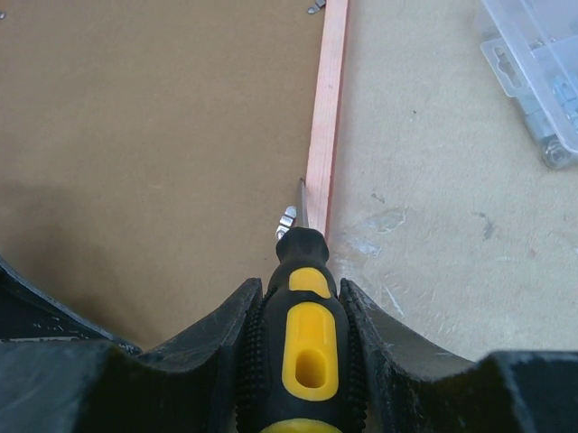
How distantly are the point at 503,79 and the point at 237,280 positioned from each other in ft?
0.664

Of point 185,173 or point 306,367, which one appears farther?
point 185,173

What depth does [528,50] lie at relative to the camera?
22.6 cm

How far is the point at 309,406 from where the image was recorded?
0.268 feet

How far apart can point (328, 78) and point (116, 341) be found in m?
0.208

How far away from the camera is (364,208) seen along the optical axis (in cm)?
25.6

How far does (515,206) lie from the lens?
0.781ft

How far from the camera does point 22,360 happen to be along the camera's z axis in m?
0.034

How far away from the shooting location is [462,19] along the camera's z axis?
285 millimetres

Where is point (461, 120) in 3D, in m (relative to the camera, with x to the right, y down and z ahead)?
(0.118, -0.065, 0.262)

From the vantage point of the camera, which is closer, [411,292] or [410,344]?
[410,344]

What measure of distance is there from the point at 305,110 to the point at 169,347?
220 millimetres

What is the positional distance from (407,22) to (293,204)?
6.63 inches

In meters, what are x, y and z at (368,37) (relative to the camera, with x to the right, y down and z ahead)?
(0.061, -0.136, 0.294)

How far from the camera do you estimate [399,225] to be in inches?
9.77

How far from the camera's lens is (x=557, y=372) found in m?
0.032

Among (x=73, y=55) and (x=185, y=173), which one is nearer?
(x=185, y=173)
